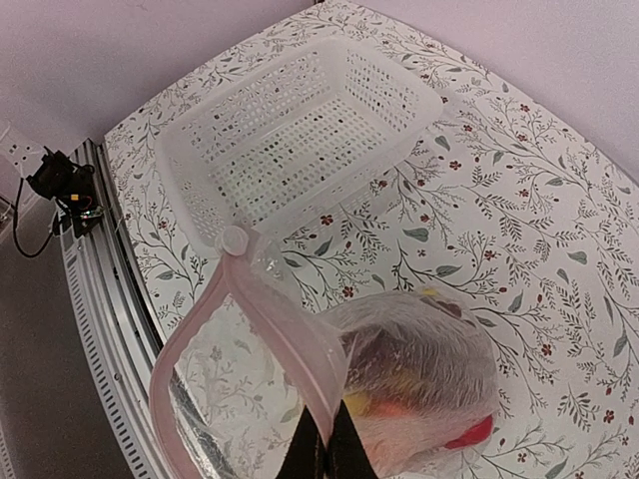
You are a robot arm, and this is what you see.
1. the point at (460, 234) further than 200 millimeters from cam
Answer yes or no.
yes
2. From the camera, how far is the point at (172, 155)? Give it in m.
0.451 meters
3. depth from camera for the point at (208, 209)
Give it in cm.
45.5 centimeters
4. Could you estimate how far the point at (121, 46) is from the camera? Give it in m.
0.606 meters
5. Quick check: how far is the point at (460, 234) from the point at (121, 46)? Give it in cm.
79.7 centimeters
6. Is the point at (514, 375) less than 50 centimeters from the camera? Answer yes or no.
yes
